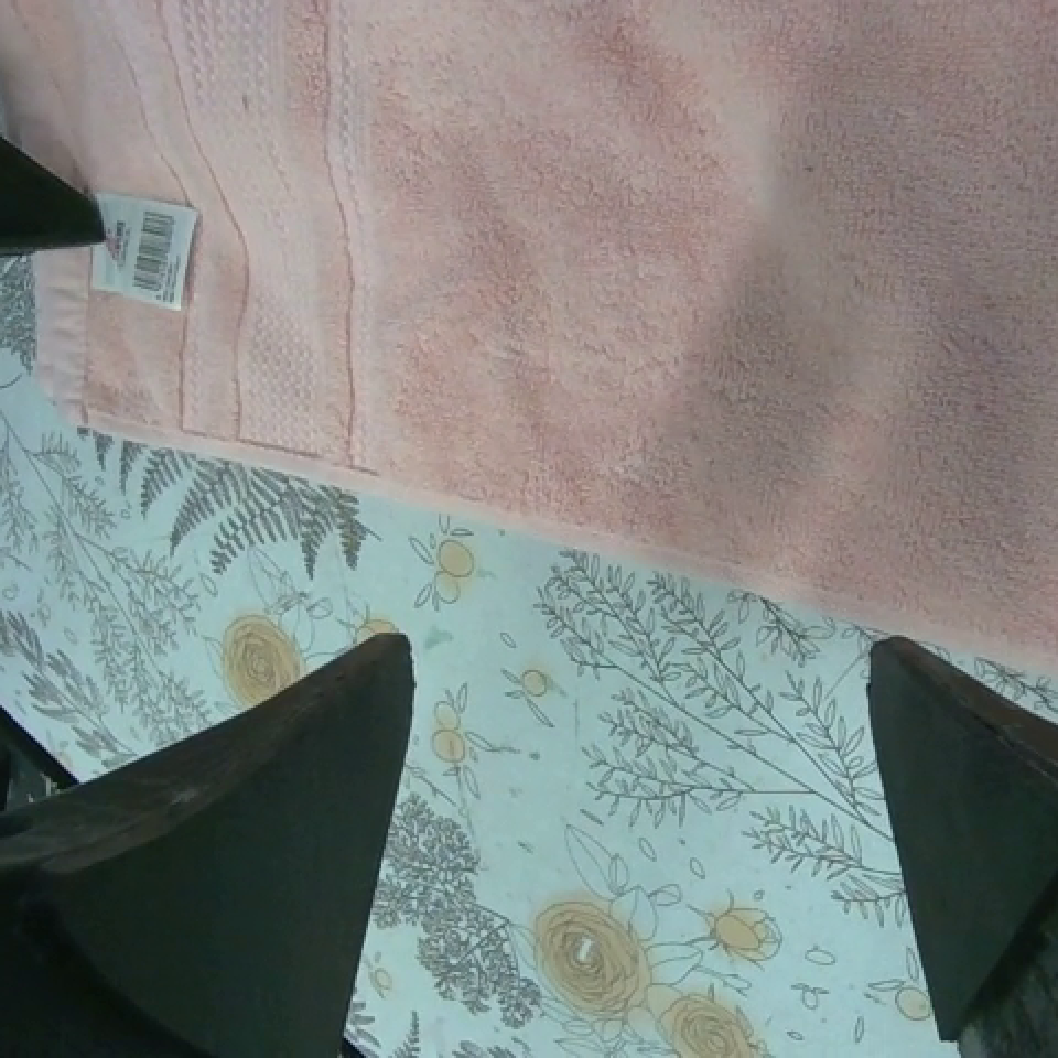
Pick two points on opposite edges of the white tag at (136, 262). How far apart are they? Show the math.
Actual size ≈ 3.0 cm
Endpoints: (130, 297), (147, 201)
Apparent size = √((147 − 130)² + (297 − 201)²) = 97 px
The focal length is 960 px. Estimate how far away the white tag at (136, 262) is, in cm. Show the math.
Depth = focal length × actual size / apparent size = 960 × 3.0 / 97 = 29.7 cm
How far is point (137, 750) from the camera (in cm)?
37.2
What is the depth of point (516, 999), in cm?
30.8
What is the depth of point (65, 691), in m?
0.39
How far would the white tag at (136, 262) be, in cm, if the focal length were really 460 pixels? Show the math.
Depth = focal length × actual size / apparent size = 460 × 3.0 / 97 = 14.2 cm
